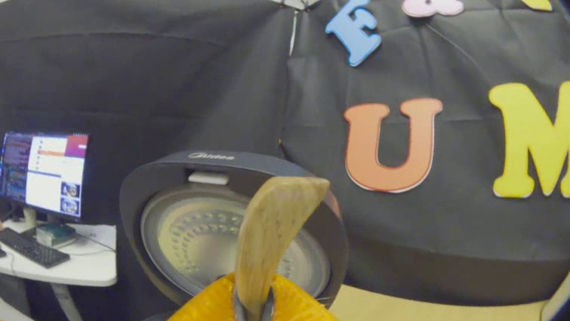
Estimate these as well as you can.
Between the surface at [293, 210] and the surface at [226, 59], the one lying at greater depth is the surface at [226, 59].
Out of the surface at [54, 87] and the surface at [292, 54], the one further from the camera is the surface at [292, 54].
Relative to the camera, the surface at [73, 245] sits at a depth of 51.8 centimeters.
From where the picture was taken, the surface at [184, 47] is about 90.5 centimeters away.
